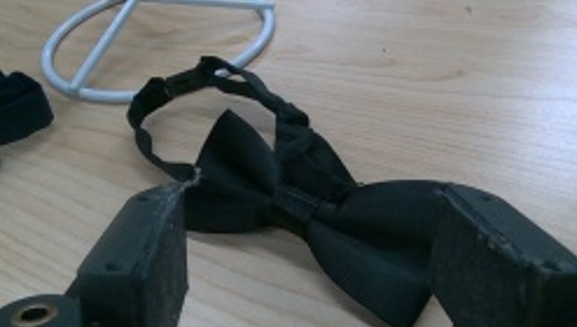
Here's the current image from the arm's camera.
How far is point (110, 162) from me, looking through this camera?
8.7 inches

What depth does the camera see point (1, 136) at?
8.7 inches

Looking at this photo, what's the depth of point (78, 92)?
10.1 inches

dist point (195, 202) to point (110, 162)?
2.3 inches

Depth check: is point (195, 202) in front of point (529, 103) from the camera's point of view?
Yes

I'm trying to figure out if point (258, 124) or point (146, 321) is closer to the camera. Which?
Point (146, 321)

